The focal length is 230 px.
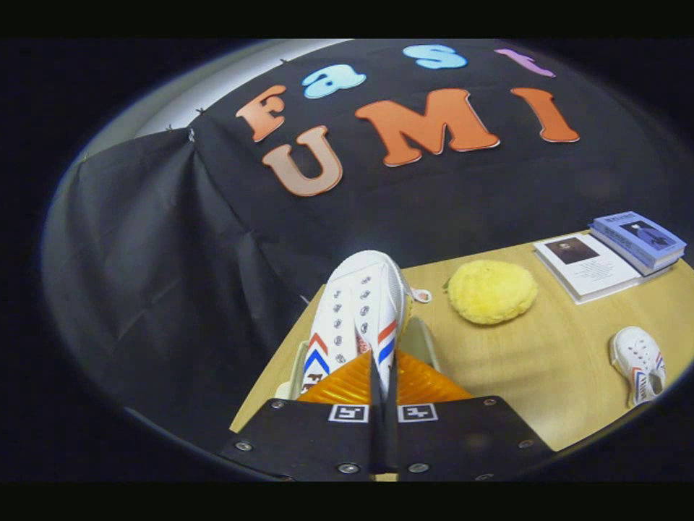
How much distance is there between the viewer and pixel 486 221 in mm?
511

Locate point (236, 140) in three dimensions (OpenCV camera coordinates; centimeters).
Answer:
(-36.7, -36.9, 58.4)

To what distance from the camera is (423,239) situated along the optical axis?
59.9cm

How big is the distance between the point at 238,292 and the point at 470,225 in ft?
2.48

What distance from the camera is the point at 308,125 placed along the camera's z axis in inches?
20.72

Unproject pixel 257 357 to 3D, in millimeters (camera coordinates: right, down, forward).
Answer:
(-335, 346, 729)

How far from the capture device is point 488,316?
274 mm

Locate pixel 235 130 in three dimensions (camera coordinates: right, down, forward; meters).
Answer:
(-0.369, -0.395, 0.567)

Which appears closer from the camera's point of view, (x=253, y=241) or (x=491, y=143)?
(x=491, y=143)

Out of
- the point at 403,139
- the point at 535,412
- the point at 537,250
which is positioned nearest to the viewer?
the point at 535,412

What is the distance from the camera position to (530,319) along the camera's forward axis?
268 mm

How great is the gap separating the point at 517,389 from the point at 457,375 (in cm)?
9.2

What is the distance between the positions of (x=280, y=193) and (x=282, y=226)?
109 mm

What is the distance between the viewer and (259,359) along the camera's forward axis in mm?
731

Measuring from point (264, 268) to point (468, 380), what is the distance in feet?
2.36

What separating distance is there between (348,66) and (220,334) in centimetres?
85.3

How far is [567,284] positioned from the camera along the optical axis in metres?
0.25

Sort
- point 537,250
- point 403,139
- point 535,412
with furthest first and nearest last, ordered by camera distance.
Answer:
point 403,139 → point 537,250 → point 535,412

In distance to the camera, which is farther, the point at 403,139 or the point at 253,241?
the point at 253,241

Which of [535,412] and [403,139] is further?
[403,139]

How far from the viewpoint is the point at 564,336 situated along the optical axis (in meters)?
0.21

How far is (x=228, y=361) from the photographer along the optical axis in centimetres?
63.8

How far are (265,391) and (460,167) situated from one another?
67.0 cm
